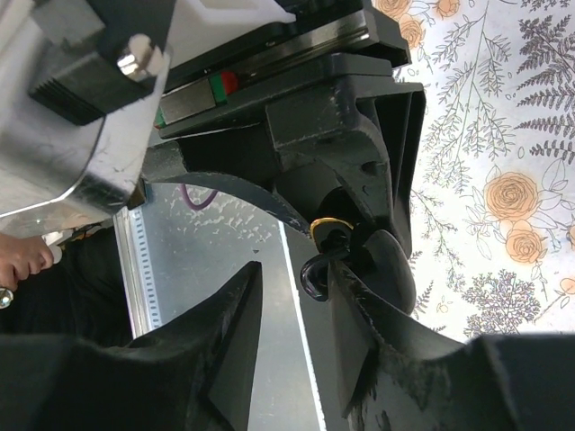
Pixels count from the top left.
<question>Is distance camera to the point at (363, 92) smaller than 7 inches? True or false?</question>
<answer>True.</answer>
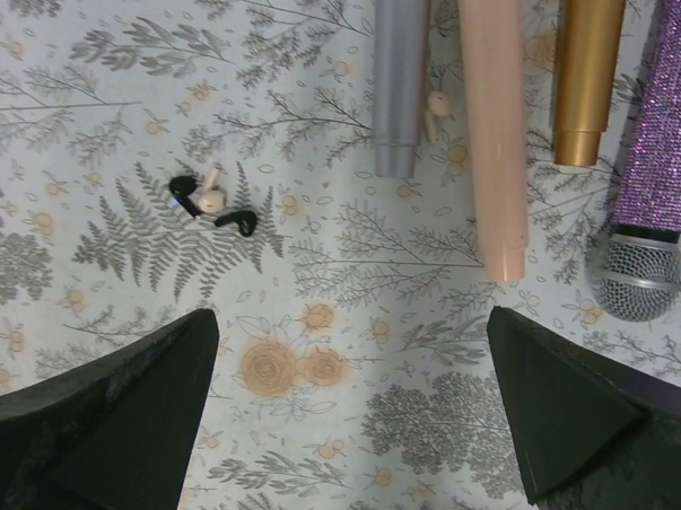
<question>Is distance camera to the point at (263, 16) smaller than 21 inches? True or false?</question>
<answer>True.</answer>
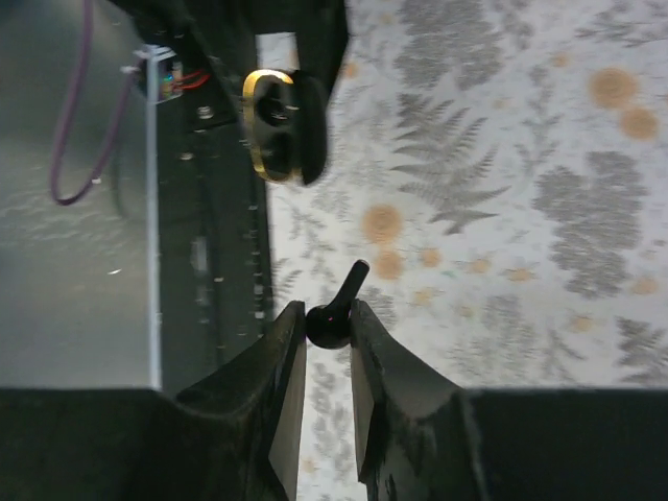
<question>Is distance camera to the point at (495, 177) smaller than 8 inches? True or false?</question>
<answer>False.</answer>
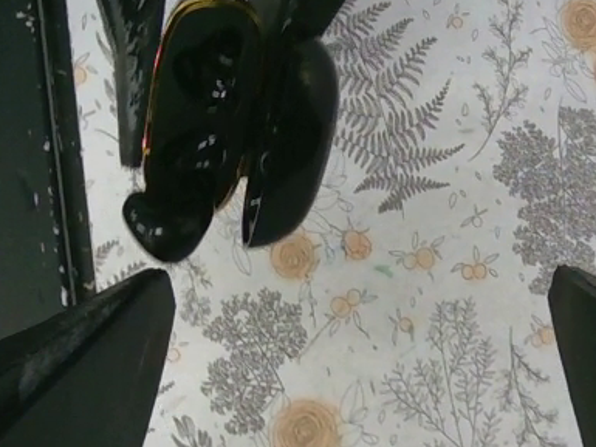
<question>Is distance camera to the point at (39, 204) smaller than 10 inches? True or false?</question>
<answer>False.</answer>
